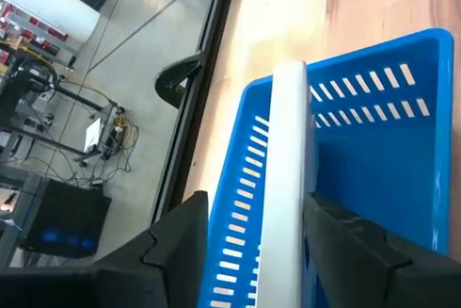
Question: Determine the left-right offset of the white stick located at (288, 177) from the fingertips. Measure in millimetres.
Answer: right by 12 millimetres

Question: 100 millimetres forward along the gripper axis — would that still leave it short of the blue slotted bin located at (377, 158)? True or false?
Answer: false

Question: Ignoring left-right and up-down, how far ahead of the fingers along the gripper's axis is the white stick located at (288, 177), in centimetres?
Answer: 0.9 centimetres

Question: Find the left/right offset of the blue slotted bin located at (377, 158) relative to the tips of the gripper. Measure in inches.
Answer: right by 3.0 inches

